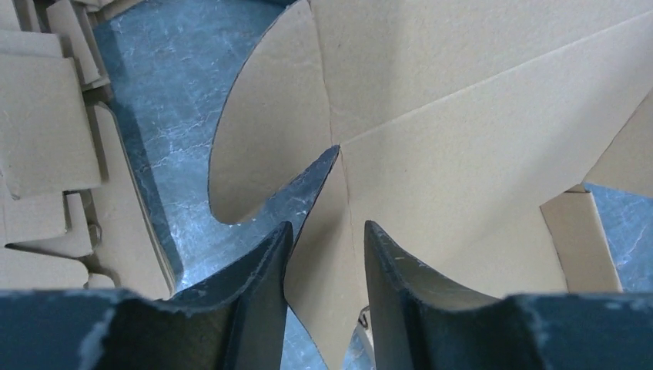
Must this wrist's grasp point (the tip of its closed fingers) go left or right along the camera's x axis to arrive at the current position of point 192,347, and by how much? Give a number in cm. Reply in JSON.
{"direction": "left", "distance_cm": 1.8}

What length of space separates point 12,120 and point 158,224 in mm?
119

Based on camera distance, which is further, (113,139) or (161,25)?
(161,25)

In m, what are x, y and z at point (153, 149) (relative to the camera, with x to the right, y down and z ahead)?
(-0.151, -0.031, 0.280)

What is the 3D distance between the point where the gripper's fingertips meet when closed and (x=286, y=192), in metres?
0.168

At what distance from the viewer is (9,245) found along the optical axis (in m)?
0.228

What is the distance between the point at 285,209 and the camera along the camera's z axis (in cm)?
31.1

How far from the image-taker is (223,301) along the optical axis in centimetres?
6.5

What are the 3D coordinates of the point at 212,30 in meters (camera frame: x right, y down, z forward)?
(-0.106, -0.137, 0.292)

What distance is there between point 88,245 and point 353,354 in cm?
25.1

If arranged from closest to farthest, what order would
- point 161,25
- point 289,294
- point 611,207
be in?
point 289,294, point 161,25, point 611,207

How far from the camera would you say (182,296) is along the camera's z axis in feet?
0.229

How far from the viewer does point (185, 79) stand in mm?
287

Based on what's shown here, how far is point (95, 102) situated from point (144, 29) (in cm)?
7.8

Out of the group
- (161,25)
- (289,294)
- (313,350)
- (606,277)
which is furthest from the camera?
(606,277)

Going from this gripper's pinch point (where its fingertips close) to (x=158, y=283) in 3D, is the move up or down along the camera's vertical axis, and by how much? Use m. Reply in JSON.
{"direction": "down", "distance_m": 0.057}

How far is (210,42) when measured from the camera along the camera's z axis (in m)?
0.292

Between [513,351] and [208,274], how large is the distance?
11.69 inches

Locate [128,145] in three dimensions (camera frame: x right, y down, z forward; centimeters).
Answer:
(-16.9, -3.4, 27.5)

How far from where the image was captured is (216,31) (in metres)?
0.293

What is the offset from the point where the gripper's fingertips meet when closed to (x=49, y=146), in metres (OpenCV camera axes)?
(-0.179, -0.044, 0.062)

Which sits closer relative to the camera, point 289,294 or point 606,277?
point 289,294

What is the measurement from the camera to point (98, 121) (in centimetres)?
24.0

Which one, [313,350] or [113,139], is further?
[313,350]

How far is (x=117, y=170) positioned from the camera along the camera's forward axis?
24.4 cm

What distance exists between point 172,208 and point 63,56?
131 millimetres
